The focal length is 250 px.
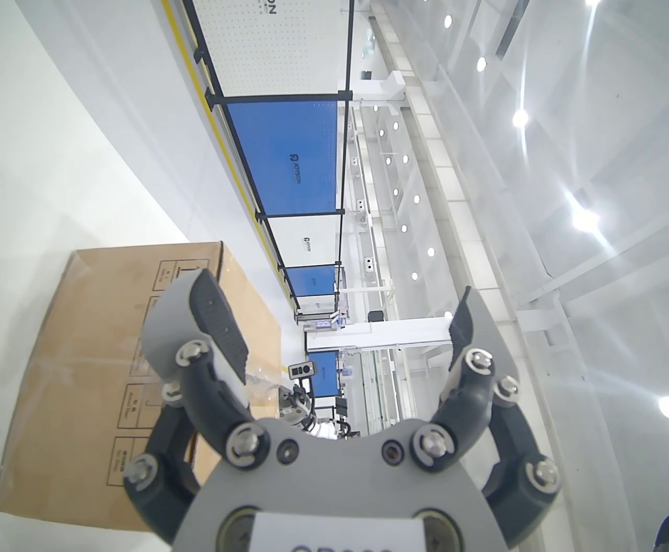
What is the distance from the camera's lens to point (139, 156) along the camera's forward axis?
1222 mm

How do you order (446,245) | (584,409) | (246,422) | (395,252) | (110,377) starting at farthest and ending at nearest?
(395,252)
(446,245)
(584,409)
(110,377)
(246,422)

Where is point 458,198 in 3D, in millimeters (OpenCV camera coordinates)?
(2672, -1770, 5672)

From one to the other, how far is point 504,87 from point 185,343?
20.845ft

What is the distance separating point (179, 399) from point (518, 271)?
573.9cm

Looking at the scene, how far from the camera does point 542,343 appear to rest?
170.40 inches

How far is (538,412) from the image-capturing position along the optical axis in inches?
165.12

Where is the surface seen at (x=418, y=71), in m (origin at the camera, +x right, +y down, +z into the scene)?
(2.021, -5.397, 6.338)

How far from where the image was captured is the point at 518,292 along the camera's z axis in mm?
4726

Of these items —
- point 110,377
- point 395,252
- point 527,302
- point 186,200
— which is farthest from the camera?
point 395,252

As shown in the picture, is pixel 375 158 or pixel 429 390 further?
pixel 375 158

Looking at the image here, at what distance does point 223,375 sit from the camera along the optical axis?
0.078 m

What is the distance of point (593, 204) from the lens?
327.6cm

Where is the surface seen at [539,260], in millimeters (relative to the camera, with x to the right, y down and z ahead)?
(3445, -269, 4223)

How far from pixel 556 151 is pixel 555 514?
584.5cm

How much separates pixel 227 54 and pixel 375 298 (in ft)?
20.690

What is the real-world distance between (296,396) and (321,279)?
4573mm

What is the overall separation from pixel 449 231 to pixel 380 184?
269.6cm

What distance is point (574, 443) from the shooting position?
3.617 metres

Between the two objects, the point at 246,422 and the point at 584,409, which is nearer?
the point at 246,422

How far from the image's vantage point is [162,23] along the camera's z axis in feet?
4.408

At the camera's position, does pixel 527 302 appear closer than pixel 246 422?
No

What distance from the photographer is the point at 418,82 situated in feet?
21.084
